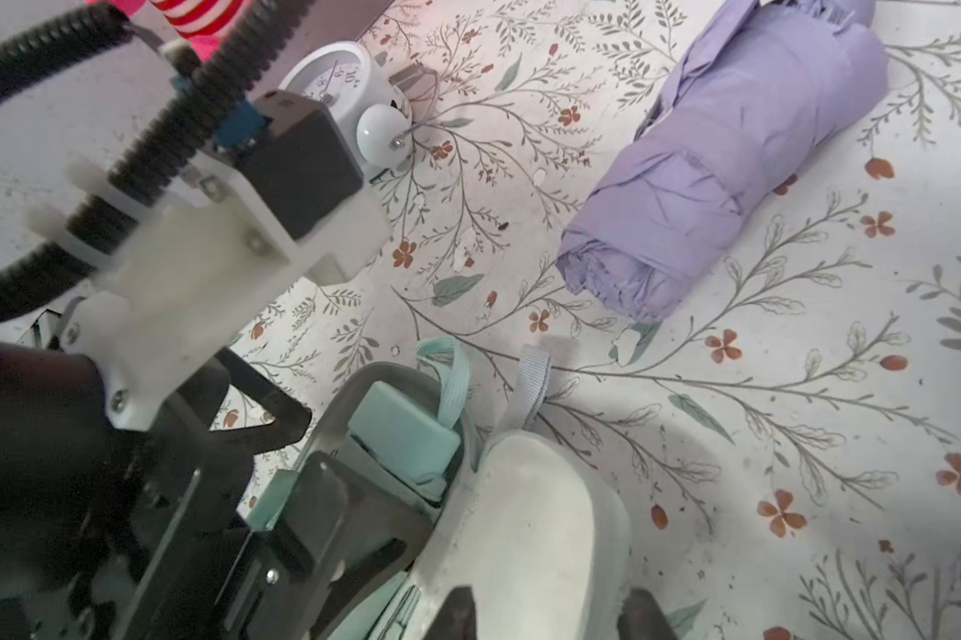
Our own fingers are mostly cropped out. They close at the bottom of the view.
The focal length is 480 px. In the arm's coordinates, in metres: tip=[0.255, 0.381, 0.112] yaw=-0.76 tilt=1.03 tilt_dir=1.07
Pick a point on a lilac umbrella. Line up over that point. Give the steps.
Lilac umbrella: pixel (778, 76)
Going straight down, the gripper lands at: (655, 627)
Offset right in the image ≈ 0.077 m
Offset up in the image ≈ 0.176 m
Image right, in the arm's axes = (cos(yaw), sin(yaw)) = (cos(-0.76), sin(-0.76)) = (0.725, -0.689)
Image up, in the arm's axes = (-sin(yaw), cos(yaw)) = (0.689, 0.725)
Move = offset right × image right + offset up × image up = 0.077 × (0.725, -0.689) + 0.176 × (0.689, 0.725) = (0.177, 0.075) m
Goal = tip + move = (0.255, 0.381) + (0.177, 0.075) = (0.432, 0.456) m
Distance to move = √(0.177² + 0.075²) = 0.192 m
Lined up already (within 0.02 m)? 0.192 ≥ 0.02, so no
